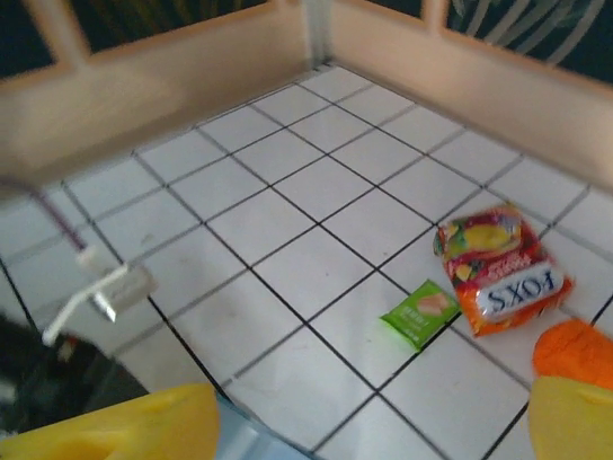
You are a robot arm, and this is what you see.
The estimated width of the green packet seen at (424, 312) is 4 centimetres.
